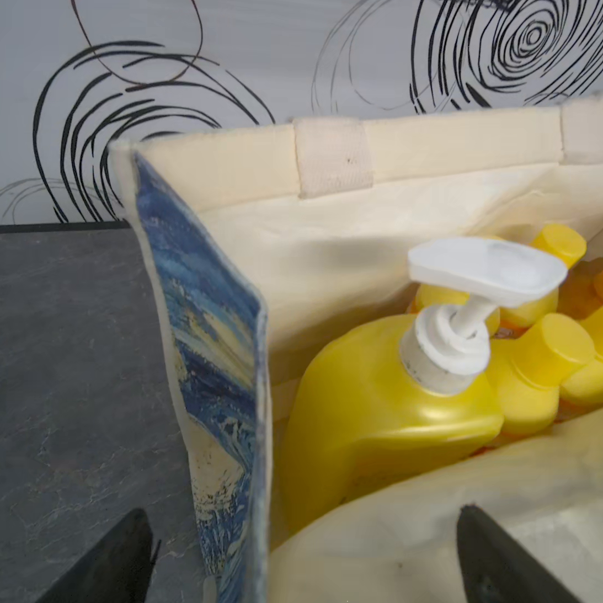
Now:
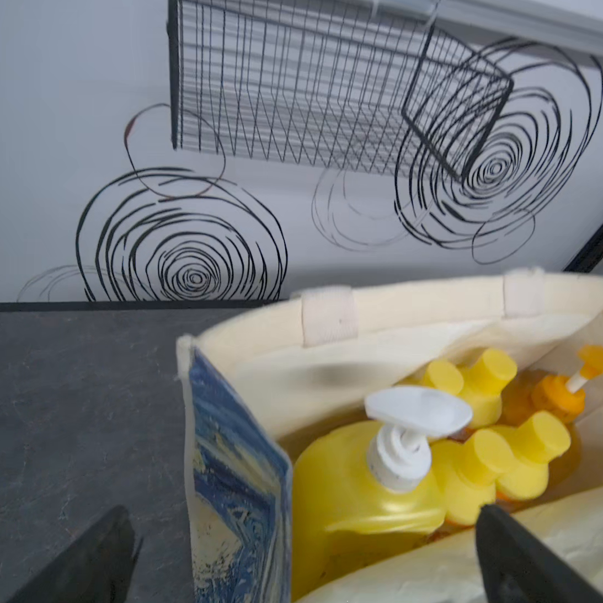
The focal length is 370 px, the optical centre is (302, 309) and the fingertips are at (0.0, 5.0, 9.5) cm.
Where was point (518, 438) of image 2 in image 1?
[593, 326]
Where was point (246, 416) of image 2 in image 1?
[218, 262]
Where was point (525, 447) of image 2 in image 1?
[602, 338]
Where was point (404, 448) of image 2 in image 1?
[455, 334]
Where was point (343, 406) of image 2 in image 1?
[359, 298]
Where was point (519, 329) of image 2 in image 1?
[580, 182]
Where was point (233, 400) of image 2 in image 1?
[199, 237]
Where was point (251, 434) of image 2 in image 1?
[224, 290]
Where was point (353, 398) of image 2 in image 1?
[369, 282]
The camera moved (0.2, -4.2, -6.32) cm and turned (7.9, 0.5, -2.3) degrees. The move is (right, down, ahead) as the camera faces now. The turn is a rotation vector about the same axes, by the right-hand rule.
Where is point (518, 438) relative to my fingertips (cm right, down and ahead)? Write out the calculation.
In image 1: (593, 326)
Lens distortion: small
Corrected for the turn = (593, 326) rotated by (-7.9, -0.5, 2.3) degrees = (591, 389)
Shift in x = 591 - 518 = 73 px
Pixels from centre = 591 - 302 = 289 px
Depth = (focal length * move right - pixels from centre * move ahead) / shift = (370 * 0.2 - 289 * (-6.32)) / 73 = (74 - (-1826.48)) / 73 = 1900.48 / 73 = 26.0 cm
Right of the camera ~ 15.2 cm
Down from the camera ~ 8.5 cm
From the fingertips = (right, down, depth) - fingertips = (15.2, 8.5, 26.0) - (0.0, 5.0, 9.5) = (15.2, 3.5, 16.5) cm
Between the fingers? no
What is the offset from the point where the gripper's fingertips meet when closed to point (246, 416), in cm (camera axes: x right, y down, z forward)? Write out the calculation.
In image 1: (218, 262)
Lens distortion: small, but non-square pixels can throw off triangulation
Depth ~ 15.7 cm
Right of the camera ~ -2.4 cm
Down from the camera ~ 4.3 cm
From the fingertips = (right, down, depth) - fingertips = (-2.4, 4.3, 15.7) - (0.0, 5.0, 9.5) = (-2.4, -0.7, 6.2) cm
Between the fingers? no
